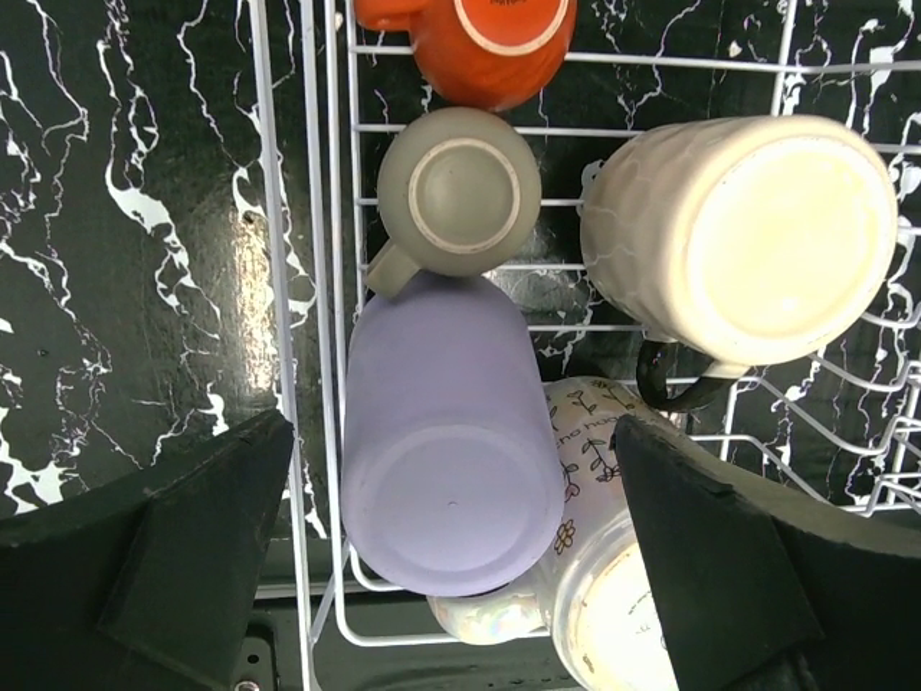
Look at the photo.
Please provide the camera-relative position of the orange cup as an (x, y, z) triple in cm, using the convention x right, y up, z backward. [0.8, 9.9, -18.6]
so where's the cream mug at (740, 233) relative to the camera? x, y, z please, in cm, axes x right, y up, z backward. [8.8, 3.7, -17.7]
I'm trying to figure out where the lavender tumbler is compared to the tips of the gripper fingers. Can you give me x, y, z in cm? The axes follow the camera: x right, y up, z backward. [-0.1, -1.4, 0.4]
